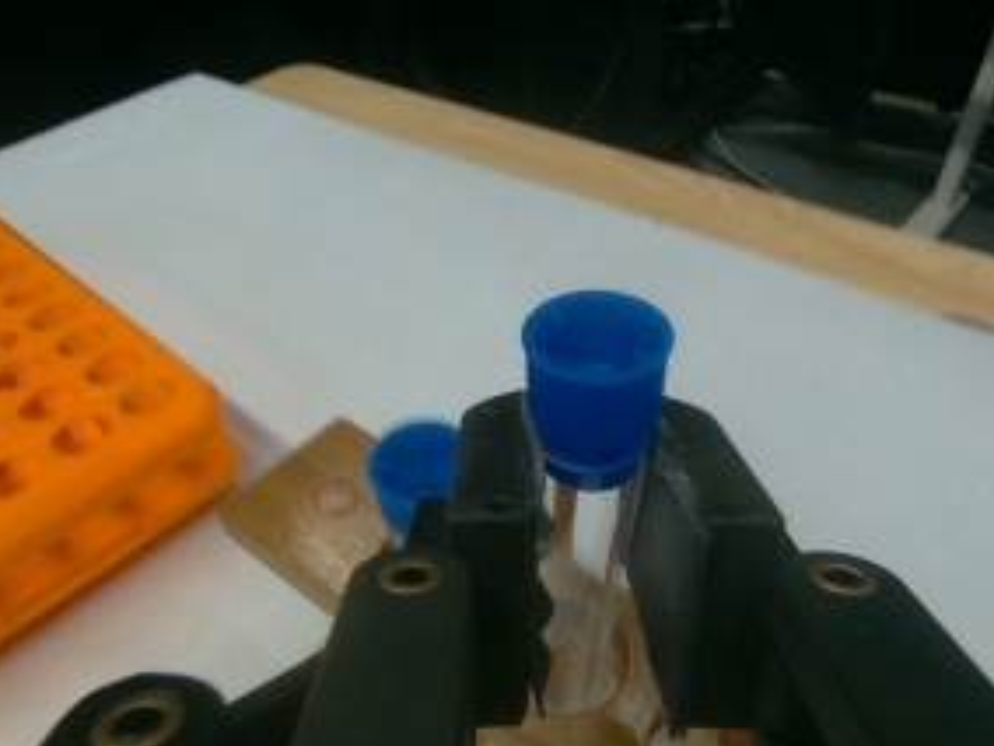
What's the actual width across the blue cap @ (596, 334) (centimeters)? around 1.2 cm
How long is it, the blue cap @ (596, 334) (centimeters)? around 1.9 cm
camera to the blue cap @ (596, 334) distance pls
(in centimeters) around 6.9 cm
